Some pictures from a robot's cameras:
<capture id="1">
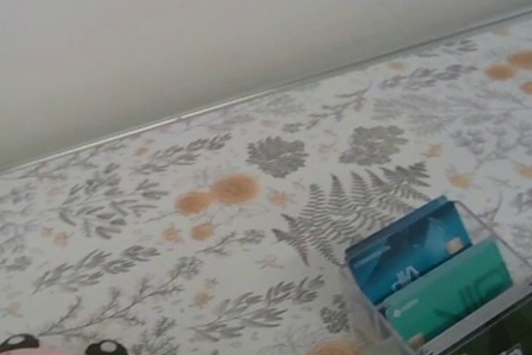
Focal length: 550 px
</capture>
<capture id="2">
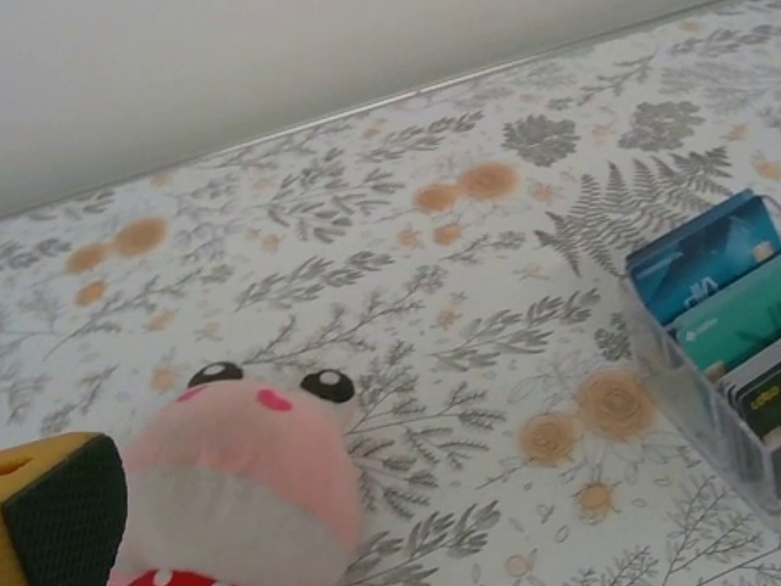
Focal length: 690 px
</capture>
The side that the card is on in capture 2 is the right.
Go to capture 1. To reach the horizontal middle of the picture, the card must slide left.
